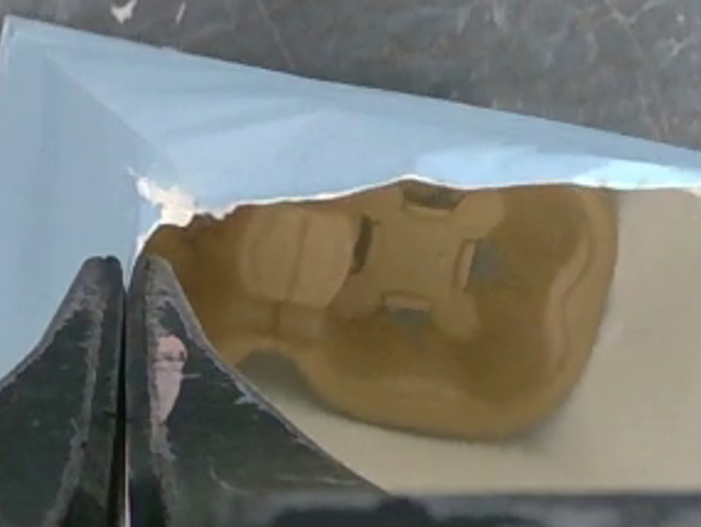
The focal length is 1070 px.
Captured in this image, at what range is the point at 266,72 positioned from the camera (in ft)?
1.37

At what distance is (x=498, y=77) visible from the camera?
463 mm

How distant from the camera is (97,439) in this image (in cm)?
8.7

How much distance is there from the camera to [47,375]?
9.8cm

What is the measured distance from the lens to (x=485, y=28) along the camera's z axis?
45.8 cm

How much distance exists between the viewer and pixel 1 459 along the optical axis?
79 mm

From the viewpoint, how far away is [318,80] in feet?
1.42

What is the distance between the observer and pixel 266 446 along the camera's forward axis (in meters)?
0.09

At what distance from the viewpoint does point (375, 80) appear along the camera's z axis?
1.450 ft
